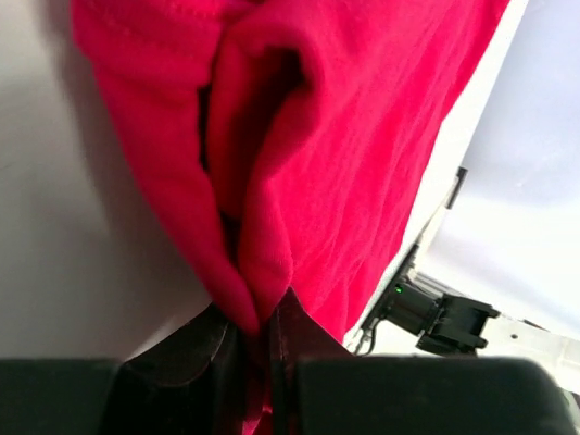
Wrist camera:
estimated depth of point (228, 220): 11 cm
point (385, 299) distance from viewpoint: 61 cm
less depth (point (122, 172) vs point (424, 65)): Point (122, 172)
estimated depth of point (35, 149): 7 cm
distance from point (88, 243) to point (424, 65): 18 cm
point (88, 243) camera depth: 9 cm
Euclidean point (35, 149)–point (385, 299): 58 cm
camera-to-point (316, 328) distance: 9 cm
